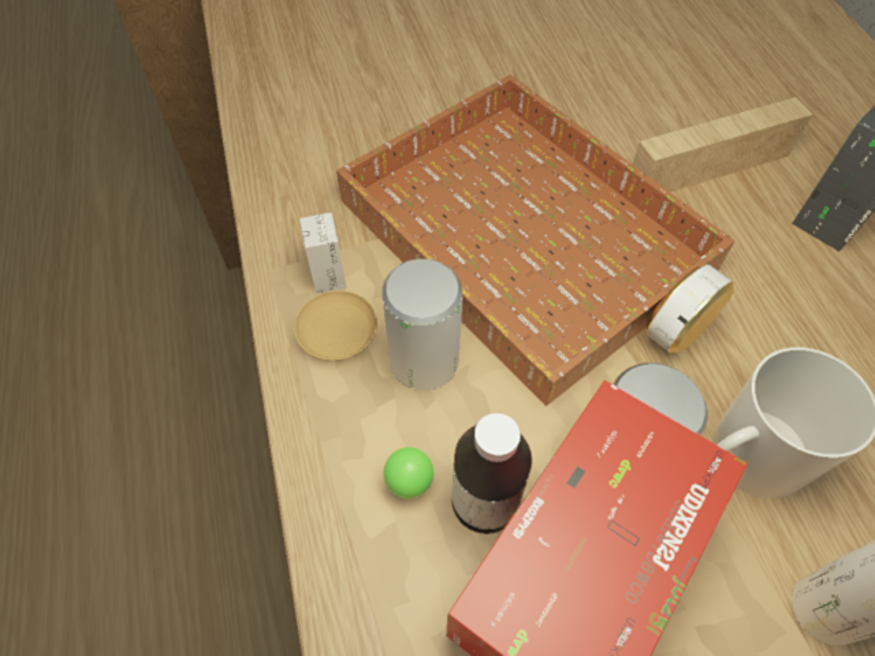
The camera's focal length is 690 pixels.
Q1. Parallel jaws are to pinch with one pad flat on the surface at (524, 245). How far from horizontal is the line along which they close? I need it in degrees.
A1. 90

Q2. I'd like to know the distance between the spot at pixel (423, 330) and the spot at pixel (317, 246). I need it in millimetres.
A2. 157

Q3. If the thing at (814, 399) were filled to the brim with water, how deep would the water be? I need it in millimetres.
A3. 102

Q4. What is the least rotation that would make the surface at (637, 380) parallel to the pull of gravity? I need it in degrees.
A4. 90

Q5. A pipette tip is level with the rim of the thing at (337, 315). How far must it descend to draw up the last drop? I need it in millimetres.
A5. 10

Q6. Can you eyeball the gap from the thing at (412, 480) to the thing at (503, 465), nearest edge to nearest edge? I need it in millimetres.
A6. 17

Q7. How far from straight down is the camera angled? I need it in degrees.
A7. 32

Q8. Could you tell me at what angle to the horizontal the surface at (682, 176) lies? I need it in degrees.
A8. 90

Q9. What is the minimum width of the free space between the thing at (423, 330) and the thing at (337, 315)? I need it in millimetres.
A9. 20

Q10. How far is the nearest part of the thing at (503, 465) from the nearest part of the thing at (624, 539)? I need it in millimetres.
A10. 6

